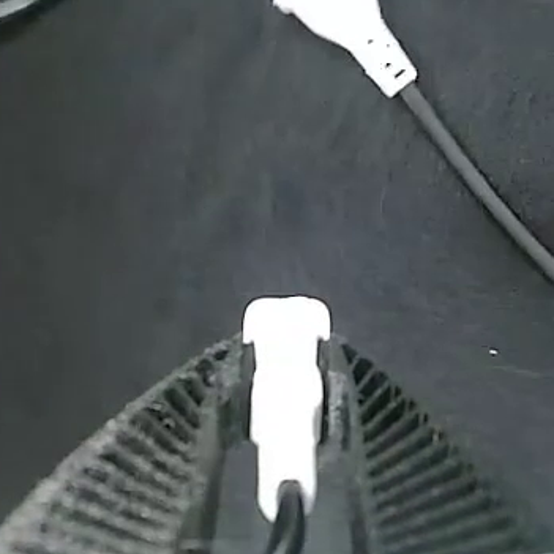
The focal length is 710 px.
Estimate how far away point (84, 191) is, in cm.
20.9
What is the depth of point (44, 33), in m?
0.200
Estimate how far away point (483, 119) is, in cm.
19.9
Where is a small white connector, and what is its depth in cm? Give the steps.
Position in the image: (286, 437)
Edges: (250, 408), (322, 408)
Size in pixels = 322 - 250 = 72 px
Real size: about 1.2 cm
Depth = focal length * real size / size in pixels = 710 * 1.2 / 72 = 11.8 cm
